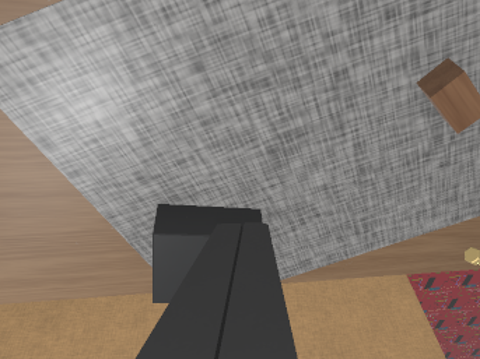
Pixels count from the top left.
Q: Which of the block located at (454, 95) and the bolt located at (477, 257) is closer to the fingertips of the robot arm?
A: block
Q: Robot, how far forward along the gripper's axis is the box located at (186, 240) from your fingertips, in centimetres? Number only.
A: 14.7
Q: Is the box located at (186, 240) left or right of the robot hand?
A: left
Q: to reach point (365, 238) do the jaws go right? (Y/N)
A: Y
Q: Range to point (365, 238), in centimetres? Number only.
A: 35.2
